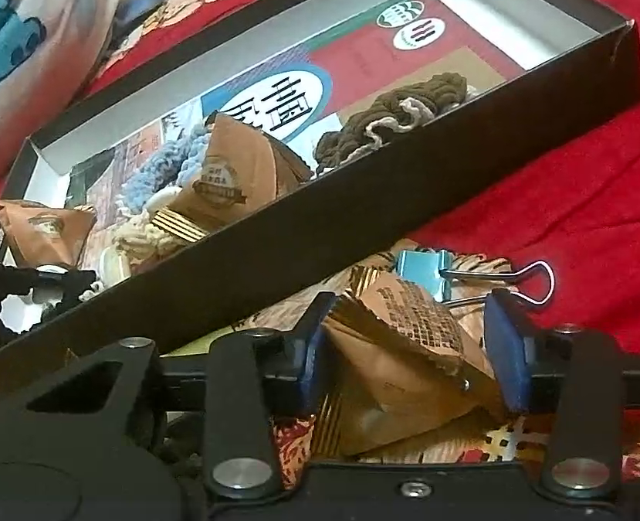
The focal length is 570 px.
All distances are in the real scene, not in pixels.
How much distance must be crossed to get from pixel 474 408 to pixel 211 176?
4.99 inches

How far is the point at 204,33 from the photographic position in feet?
1.164

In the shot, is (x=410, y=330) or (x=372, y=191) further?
(x=372, y=191)

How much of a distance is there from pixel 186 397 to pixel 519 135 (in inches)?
5.71

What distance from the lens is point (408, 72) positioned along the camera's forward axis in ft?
0.907

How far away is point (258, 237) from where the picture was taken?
0.635 feet

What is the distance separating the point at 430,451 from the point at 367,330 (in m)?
0.035

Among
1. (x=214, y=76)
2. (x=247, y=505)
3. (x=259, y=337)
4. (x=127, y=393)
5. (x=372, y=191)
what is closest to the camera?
(x=247, y=505)

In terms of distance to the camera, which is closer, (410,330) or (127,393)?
(127,393)

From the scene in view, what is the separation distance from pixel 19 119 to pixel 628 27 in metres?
0.476

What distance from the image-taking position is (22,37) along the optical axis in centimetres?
43.0

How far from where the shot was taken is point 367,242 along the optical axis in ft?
0.666

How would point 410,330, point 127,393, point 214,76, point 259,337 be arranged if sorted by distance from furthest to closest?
1. point 214,76
2. point 410,330
3. point 259,337
4. point 127,393

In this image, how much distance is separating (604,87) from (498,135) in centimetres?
4.4

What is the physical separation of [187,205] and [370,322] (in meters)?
0.124

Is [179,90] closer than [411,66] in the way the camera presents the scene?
No

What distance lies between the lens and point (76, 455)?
6.3 centimetres

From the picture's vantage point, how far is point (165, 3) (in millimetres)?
621

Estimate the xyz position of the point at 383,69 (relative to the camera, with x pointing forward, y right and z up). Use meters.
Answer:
(0.289, 0.032, 0.100)

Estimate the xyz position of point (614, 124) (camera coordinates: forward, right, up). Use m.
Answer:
(0.185, 0.106, 0.047)

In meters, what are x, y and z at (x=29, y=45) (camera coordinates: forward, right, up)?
(0.437, -0.263, 0.173)

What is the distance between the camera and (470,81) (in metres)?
0.247

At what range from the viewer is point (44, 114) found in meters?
0.478
